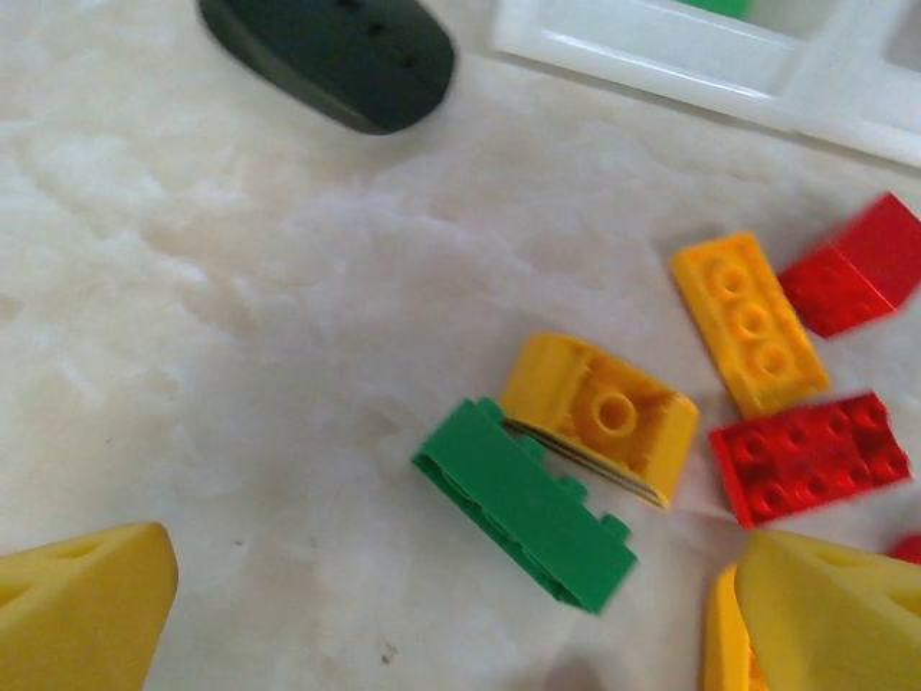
Question: Sweeping your gaze up the frame from its lower edge, which would you notice first, the green brick at (525, 504) or the black mouse?
Answer: the green brick

Question: If the box drawn around the long yellow-orange brick at (749, 324) is expanded until it covers the black mouse too, which vertical edge of the box stays where it was, the left or right one?
Answer: right

Question: Which side of the green brick at (525, 504), right or left in the image, would need padding to protect it from a sideways knock against the long yellow-orange brick at (749, 324)?
Answer: right

Question: For an arm entering from the right edge of the camera's view, which of the flat red brick at (809, 458) or the rounded yellow-orange brick at (605, 418) is first in line?
Answer: the flat red brick

Question: To drag the rounded yellow-orange brick at (605, 418) away from the black mouse, should I pull it rightward in the picture?
Answer: yes

Question: From the camera's view, which way should the flat red brick at (809, 458) be slid if it is meant to get closer to the green brick at (525, 504) sideways: right or left?
Answer: left

